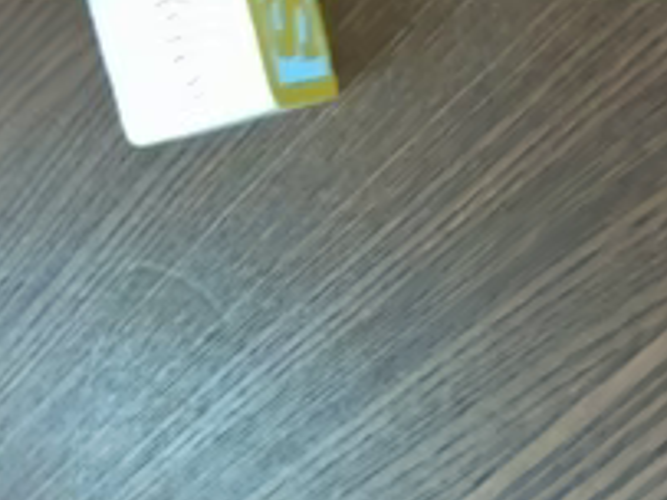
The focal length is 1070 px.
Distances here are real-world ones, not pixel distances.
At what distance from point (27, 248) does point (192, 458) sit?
0.061 metres

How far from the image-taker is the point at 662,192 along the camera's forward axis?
0.612 ft

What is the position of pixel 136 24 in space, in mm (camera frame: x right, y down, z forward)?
(-34, -39, 188)

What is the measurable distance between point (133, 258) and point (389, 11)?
0.079 metres

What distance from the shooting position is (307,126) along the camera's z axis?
0.212 metres

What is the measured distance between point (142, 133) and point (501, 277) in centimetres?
7.1

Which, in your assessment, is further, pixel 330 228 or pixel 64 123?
pixel 64 123

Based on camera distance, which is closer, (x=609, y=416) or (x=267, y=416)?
(x=609, y=416)

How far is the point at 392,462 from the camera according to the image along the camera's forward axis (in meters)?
0.218

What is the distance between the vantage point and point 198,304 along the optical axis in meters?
0.230

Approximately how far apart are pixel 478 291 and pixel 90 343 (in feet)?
0.305

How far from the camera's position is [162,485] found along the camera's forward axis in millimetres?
244

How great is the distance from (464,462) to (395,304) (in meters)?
0.035

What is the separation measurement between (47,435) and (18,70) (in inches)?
3.34

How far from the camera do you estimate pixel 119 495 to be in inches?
9.81

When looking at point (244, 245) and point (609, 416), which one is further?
point (244, 245)

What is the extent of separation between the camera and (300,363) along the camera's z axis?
8.76 inches

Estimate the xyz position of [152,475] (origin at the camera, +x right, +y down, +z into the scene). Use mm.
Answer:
(-41, 51, 244)

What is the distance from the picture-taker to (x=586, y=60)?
0.188m

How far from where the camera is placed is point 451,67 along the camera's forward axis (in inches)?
7.78

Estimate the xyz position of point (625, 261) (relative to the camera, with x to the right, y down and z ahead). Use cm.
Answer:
(5.3, 0.2, 19.1)
